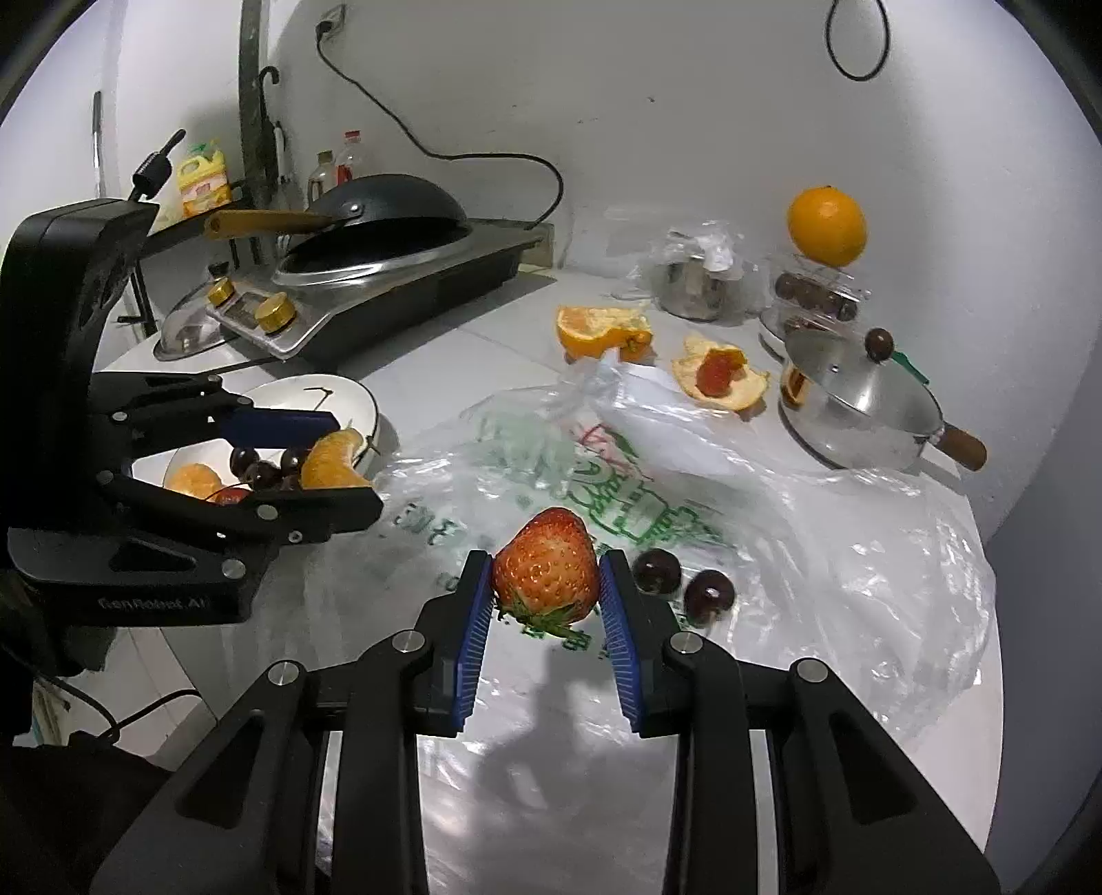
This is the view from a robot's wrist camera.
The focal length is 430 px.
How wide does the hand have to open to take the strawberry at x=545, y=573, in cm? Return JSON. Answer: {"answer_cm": 3.0}
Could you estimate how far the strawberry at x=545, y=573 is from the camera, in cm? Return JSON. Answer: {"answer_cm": 11.0}
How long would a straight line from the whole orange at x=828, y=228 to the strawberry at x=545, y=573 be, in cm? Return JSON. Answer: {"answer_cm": 43.9}
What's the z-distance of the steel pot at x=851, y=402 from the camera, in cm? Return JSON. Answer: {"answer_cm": 26.9}
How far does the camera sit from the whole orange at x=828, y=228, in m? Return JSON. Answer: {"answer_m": 0.318}
